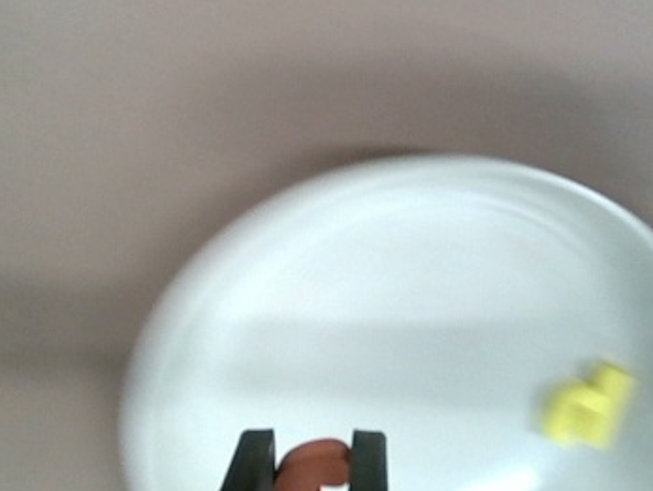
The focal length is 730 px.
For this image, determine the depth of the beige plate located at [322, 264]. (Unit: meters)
Approximately 0.241m.
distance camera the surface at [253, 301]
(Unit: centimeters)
Approximately 24.3cm.
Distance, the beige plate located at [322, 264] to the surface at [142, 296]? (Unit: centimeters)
Approximately 6.1cm.
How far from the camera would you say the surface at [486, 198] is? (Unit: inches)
Approximately 9.1in.
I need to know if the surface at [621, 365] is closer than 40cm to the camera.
Yes.
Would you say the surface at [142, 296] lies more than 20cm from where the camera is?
Yes.
